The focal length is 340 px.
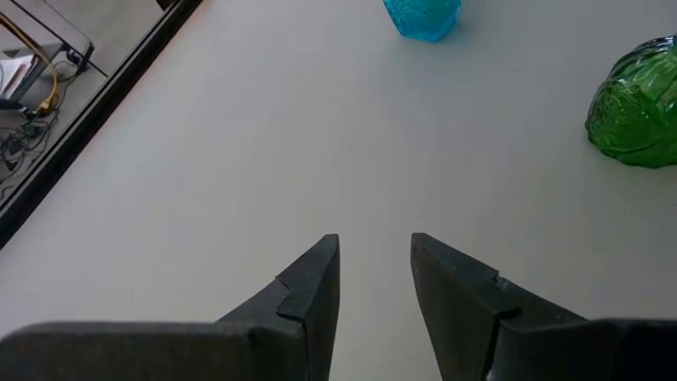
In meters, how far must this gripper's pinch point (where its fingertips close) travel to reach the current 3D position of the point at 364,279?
0.125

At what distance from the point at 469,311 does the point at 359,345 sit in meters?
0.157

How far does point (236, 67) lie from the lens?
0.383 metres

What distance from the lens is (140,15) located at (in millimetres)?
2551

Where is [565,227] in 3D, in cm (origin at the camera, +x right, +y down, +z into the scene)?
(14.1, 2.1, 21.3)

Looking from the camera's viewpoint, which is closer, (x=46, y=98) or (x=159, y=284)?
(x=159, y=284)

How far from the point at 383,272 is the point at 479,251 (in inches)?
2.49

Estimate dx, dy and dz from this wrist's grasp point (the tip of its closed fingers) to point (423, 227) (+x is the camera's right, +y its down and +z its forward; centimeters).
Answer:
(4.7, 0.4, 12.7)

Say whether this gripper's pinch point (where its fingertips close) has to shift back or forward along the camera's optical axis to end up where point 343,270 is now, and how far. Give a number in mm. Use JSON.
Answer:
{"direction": "forward", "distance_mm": 125}

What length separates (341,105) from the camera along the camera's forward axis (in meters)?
0.314

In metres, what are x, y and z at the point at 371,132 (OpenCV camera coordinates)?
(0.026, -0.051, 0.289)

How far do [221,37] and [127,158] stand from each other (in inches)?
7.33

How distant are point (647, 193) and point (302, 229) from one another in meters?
0.228

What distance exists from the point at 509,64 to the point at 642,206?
0.493ft

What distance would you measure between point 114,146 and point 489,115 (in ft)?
1.221

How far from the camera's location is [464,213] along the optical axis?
0.768 feet

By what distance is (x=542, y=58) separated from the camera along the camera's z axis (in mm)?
284

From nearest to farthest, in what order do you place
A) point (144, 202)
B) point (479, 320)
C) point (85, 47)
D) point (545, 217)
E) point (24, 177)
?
point (479, 320)
point (545, 217)
point (144, 202)
point (24, 177)
point (85, 47)

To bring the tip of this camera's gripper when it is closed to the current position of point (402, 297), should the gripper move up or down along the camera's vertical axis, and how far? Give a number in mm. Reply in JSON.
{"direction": "down", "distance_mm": 47}

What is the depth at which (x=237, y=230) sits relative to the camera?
0.894ft

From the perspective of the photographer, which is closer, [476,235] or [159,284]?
[476,235]

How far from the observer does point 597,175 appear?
0.737 feet

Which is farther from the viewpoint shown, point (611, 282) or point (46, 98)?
point (46, 98)

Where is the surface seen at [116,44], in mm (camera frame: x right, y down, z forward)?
(-1587, -1053, 2397)

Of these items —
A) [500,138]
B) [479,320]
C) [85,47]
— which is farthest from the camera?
[85,47]

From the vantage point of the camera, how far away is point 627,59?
0.676 ft

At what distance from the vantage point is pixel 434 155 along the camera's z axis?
0.263 m
